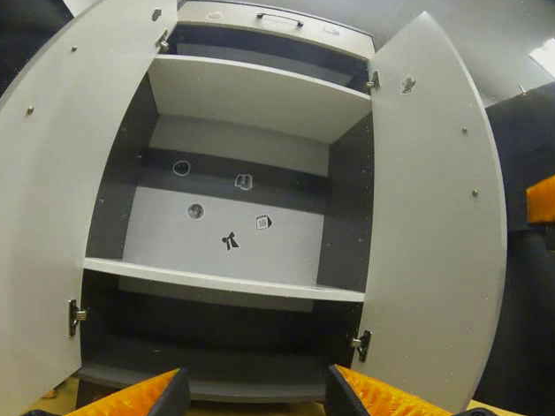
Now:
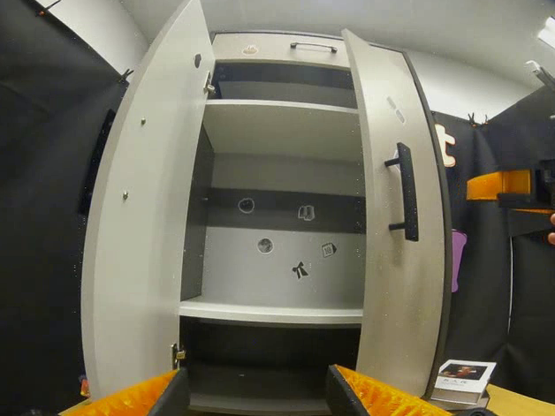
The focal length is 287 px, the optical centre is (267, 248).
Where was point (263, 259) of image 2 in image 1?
[192, 225]
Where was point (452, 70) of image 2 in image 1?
hidden
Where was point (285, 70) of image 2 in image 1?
[246, 36]
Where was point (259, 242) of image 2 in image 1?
[190, 207]
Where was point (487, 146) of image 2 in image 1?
hidden
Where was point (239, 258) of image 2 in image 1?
[166, 221]
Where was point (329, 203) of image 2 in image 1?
[268, 175]
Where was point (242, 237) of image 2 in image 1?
[173, 200]
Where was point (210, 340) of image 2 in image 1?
[129, 310]
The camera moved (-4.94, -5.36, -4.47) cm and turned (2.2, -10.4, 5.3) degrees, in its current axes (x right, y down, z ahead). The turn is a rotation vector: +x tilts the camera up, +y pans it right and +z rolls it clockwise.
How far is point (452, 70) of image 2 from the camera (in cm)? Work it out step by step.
In image 1: hidden, so can't triangulate
Depth by eye ≈ 115.3 cm
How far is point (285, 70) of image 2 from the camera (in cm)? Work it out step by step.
In image 1: (246, 36)
Lens distortion: too large to triangulate
Depth by eye ≈ 54.3 cm
